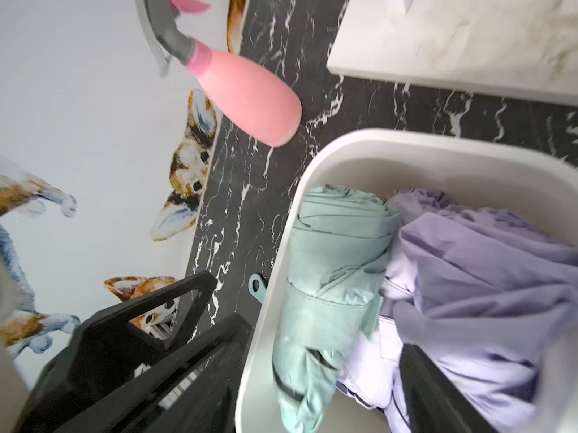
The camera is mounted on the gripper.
Q1. distance left right from fingers to the white storage box seen at (376, 161)? Say it as you would aloud.
A1. right by four centimetres

Q2. Tell me how far into the scene the white storage box seen at (376, 161) sits, measured from the camera. Say it as you would aloud.
A2. seventeen centimetres

Q3. wrist view, fingers at the white storage box seen at (376, 161), up or down?
A3. up

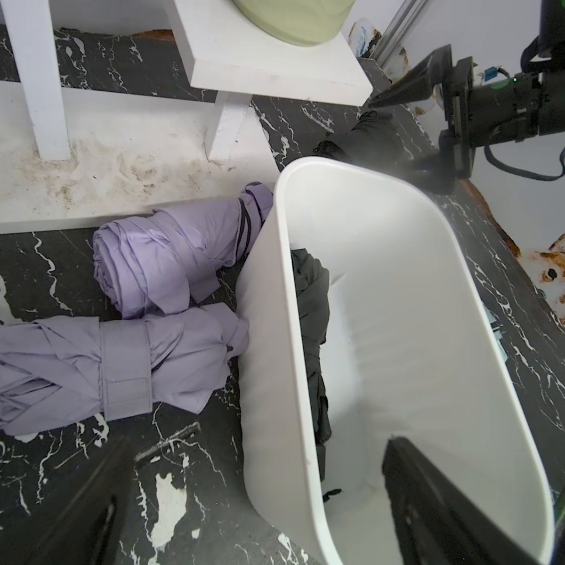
Q4. distance left right from fingers to the purple umbrella seen at (64, 367)? Say it as you would aloud.
A4. left by twelve centimetres

Q5. Tell me how far into the scene the white stand seen at (42, 107) sits, measured from the camera. Say it as you would aloud.
A5. twenty-four centimetres

Q6. wrist view, fingers at the white stand seen at (42, 107), up or down?
A6. up

